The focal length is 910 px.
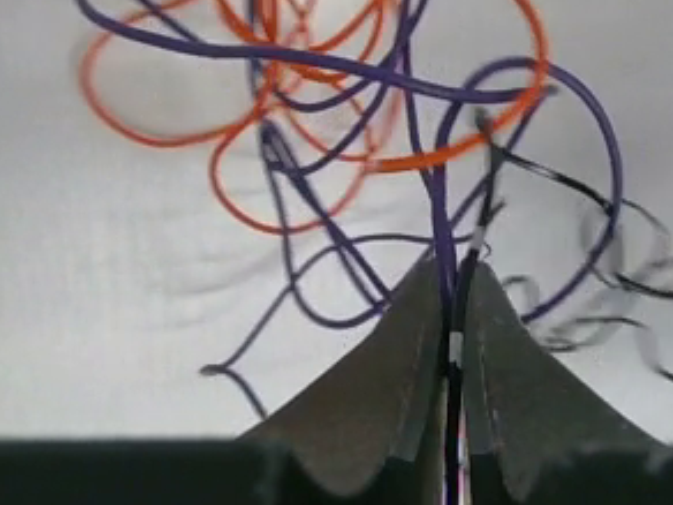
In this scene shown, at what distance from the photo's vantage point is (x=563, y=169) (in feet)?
0.989

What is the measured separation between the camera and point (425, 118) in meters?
0.279

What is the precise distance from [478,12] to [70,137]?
125mm

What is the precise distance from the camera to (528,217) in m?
0.303

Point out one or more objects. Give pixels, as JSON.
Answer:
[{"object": "purple strand", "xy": [441, 197]}]

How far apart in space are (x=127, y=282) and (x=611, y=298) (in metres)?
0.171

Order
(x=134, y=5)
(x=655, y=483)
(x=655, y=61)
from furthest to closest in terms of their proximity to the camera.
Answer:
(x=655, y=61)
(x=134, y=5)
(x=655, y=483)

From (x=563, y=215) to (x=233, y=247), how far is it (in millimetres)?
115

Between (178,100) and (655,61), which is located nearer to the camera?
(178,100)

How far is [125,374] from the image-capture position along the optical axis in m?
0.275

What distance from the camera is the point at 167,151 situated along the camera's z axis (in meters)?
0.256

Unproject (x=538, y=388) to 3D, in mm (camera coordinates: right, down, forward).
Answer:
(20, 14, 89)

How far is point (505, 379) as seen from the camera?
0.092 m

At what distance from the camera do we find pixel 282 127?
0.265 m

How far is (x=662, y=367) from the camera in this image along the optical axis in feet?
1.129

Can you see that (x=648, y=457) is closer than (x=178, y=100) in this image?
Yes

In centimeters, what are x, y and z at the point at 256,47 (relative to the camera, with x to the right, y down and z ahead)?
(-2.4, -5.8, 25.4)

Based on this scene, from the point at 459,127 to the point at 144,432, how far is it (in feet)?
0.440
